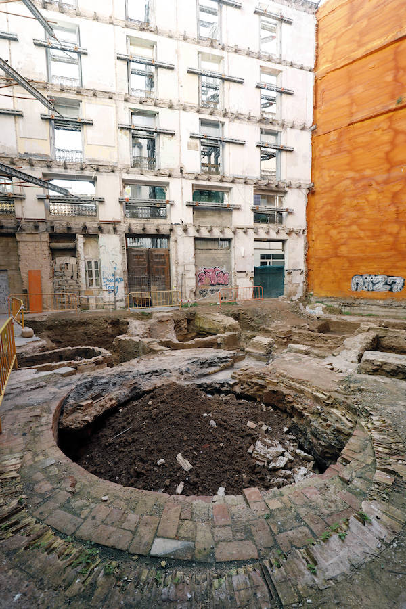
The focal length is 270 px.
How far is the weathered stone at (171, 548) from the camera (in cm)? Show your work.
Edge pixels: (151, 546), (193, 550)
True span ≈ 35.3 cm
Span in pixels = √((193 − 151)² + (550 − 546)²) = 42 px
Depth = focal length × true span ÷ span in pixels = 270 × 35.3 ÷ 42 = 226.9 cm
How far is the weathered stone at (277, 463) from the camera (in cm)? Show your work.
Edge pixels: (269, 469), (287, 457)
True span ≈ 32.9 cm
Span in pixels = √((287 − 269)² + (469 − 457)²) = 22 px
Depth = focal length × true span ÷ span in pixels = 270 × 32.9 ÷ 22 = 403.8 cm
